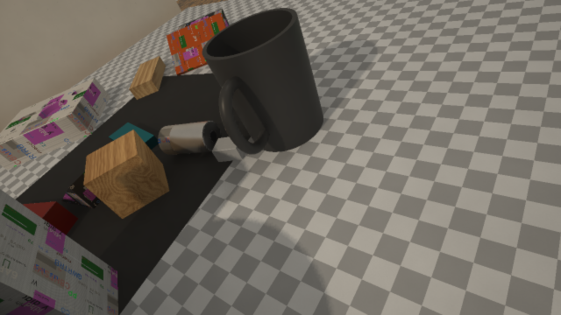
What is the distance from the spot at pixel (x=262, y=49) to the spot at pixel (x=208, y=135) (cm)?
13 centimeters.

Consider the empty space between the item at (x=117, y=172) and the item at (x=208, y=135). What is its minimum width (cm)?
1 centimeter.

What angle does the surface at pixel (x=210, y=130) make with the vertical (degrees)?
6°.

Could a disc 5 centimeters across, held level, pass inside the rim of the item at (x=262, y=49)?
Yes.

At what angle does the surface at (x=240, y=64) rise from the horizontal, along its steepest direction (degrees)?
89°.

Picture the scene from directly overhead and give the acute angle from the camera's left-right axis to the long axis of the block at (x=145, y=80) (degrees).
80°.

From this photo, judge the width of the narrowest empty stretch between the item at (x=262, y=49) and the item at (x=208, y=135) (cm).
4 centimeters.

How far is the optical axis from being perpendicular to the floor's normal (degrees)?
39°.

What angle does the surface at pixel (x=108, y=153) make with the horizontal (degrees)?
0°.

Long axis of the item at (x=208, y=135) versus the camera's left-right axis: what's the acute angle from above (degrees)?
16°.

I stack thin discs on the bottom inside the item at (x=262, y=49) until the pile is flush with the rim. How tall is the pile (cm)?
10 centimeters.

